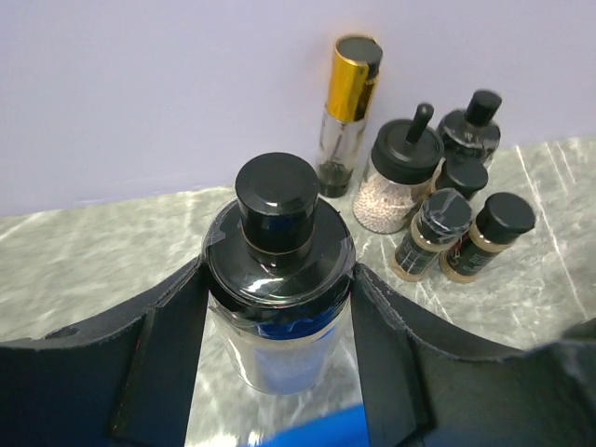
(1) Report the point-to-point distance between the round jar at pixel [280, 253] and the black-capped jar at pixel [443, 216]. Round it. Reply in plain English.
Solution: Estimated: 21 centimetres.
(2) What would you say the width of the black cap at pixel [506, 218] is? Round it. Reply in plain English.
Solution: It's about 4 centimetres across.
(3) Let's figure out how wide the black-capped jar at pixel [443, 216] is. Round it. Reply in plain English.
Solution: Looks like 4 centimetres.
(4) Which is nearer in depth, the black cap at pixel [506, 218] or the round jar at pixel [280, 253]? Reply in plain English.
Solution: The round jar is the nearer one.
